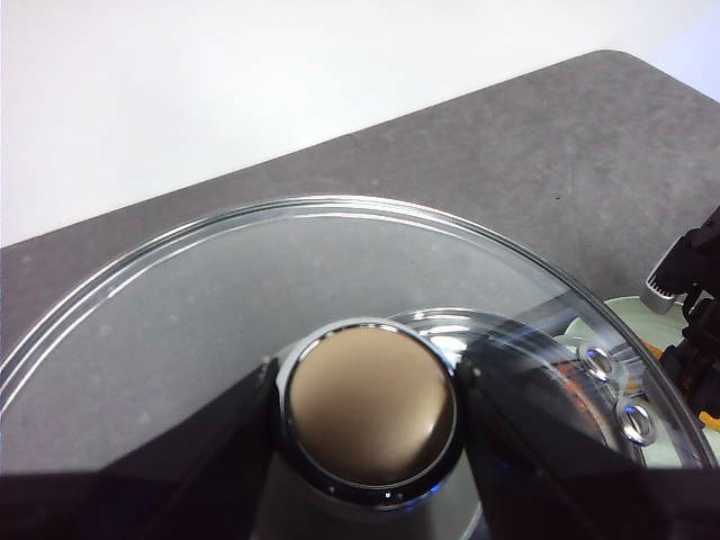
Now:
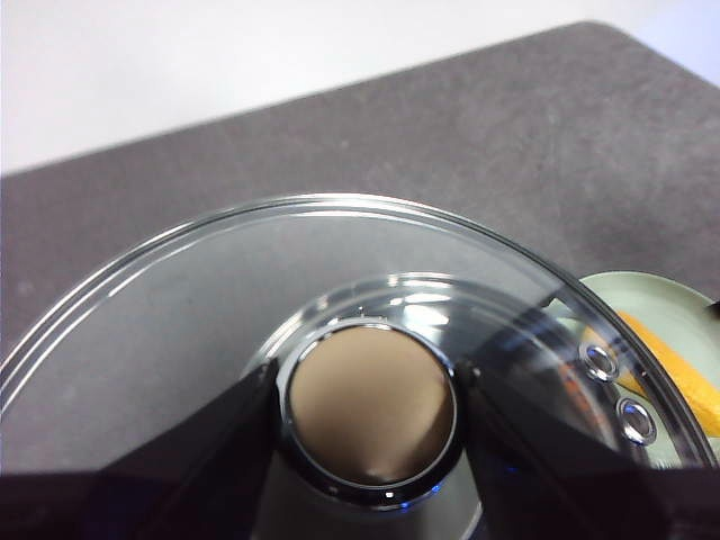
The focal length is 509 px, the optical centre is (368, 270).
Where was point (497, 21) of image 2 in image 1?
[515, 58]
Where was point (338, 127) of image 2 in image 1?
[368, 166]
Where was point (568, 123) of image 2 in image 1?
[585, 152]
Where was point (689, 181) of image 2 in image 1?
[702, 205]
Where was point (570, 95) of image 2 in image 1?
[587, 124]
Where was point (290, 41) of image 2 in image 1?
[324, 91]
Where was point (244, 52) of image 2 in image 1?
[283, 104]
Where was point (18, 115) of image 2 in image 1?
[90, 171]
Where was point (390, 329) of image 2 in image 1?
moved
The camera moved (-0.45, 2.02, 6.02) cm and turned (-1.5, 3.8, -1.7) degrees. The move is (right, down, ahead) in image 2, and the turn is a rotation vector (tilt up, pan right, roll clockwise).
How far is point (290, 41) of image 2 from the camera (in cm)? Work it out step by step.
In image 1: (324, 91)
Lens distortion: small
With the camera's turn undone = (324, 91) rotated by (1.5, -3.8, 1.7) degrees = (295, 73)
Shift in y = 73 - 41 = 32 px
Pixels from centre = 73 - 270 = -197 px
Depth = (focal length * move down - pixels from centre * move ahead) / shift = (509 * 2.02 - (-197) * 6.02) / 32 = (1028.18 - (-1185.94)) / 32 = 2214.12 / 32 = 69.2 cm
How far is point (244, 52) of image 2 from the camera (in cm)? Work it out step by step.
In image 1: (283, 104)
Lens distortion: small
With the camera's turn undone = (283, 104) rotated by (1.5, -3.8, 1.7) degrees = (252, 84)
Shift in y = 84 - 52 = 32 px
Pixels from centre = 84 - 270 = -186 px
Depth = (focal length * move down - pixels from centre * move ahead) / shift = (509 * 2.02 - (-186) * 6.02) / 32 = (1028.18 - (-1119.72)) / 32 = 2147.9 / 32 = 67.1 cm
